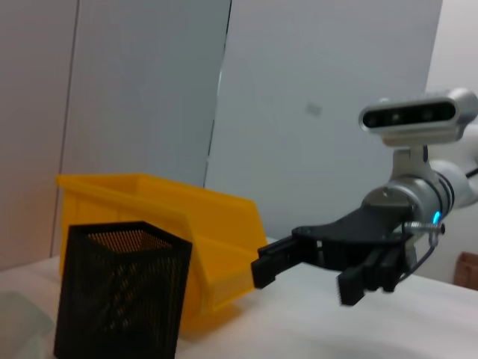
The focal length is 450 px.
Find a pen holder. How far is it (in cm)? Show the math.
Position in the image: (119, 288)
Endpoints: (61, 285), (183, 300)
Size in the image = sqrt((183 - 61)^2 + (300 - 285)^2) = 123 px
Actual size ≈ 9.5 cm
Depth = focal length * actual size / size in the image = 450 * 9.5 / 123 = 34.8 cm
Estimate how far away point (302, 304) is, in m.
0.56
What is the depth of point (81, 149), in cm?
60.8
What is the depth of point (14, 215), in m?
0.53
